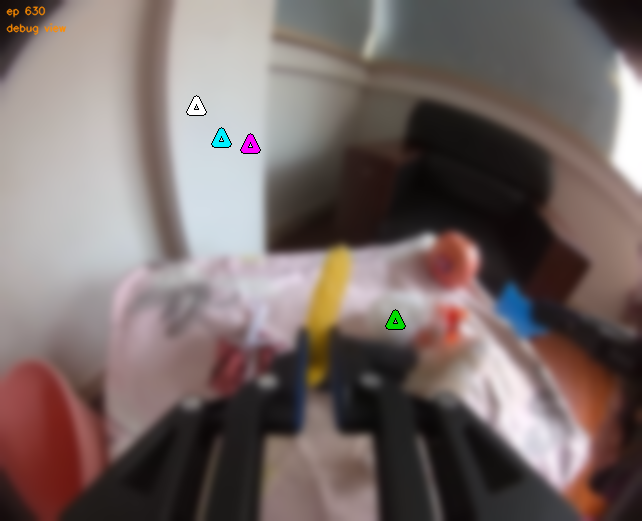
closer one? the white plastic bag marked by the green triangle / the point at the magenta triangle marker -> The white plastic bag marked by the green triangle
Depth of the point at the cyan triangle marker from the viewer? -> 47.6 cm
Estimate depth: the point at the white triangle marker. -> 38.0 cm
